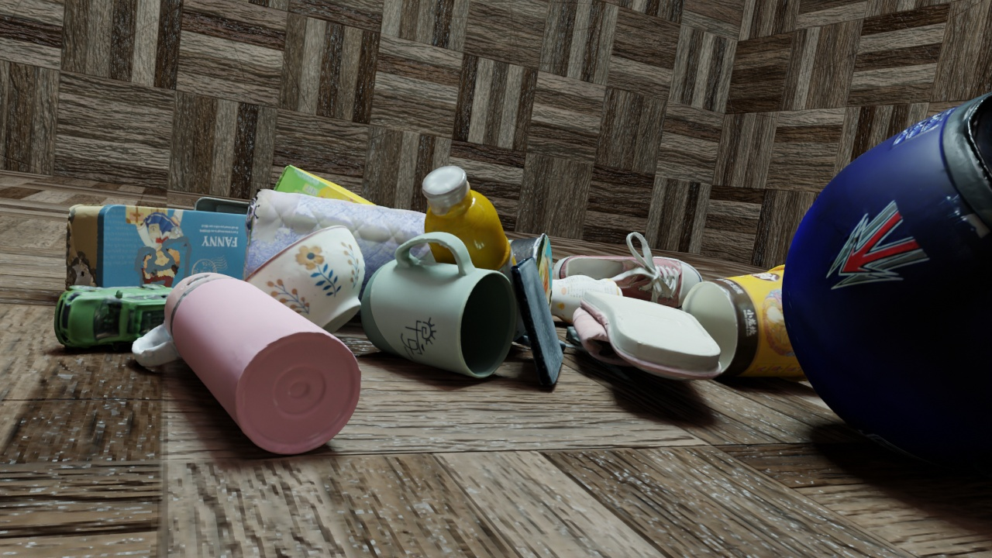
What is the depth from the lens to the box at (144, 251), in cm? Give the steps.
Edges: (66, 246), (245, 246)
Real span parallel to the image plane ~ 17.2 cm
Span in pixels = 245 - 66 = 179 px
Focal length ~ 710 px
Distance from the camera = focal length * real span / span in pixels = 710 * 17.2 / 179 = 68.2 cm
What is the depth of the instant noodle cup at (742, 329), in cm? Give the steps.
Edges: (779, 265), (799, 379)
Real span parallel to the image plane ~ 11.4 cm
Span in pixels = sqrt((799 - 779)**2 + (379 - 265)**2) = 116 px
Distance from the camera = focal length * real span / span in pixels = 710 * 11.4 / 116 = 69.8 cm
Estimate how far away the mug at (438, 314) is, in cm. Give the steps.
Edges: (361, 306), (517, 306)
Real span parallel to the image plane ~ 12.5 cm
Span in pixels = 517 - 361 = 156 px
Distance from the camera = focal length * real span / span in pixels = 710 * 12.5 / 156 = 56.9 cm
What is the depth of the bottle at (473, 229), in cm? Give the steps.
Edges: (444, 165), (488, 270)
Real span parallel to the image plane ~ 10.0 cm
Span in pixels = sqrt((488 - 444)**2 + (270 - 165)**2) = 114 px
Distance from the camera = focal length * real span / span in pixels = 710 * 10.0 / 114 = 62.3 cm
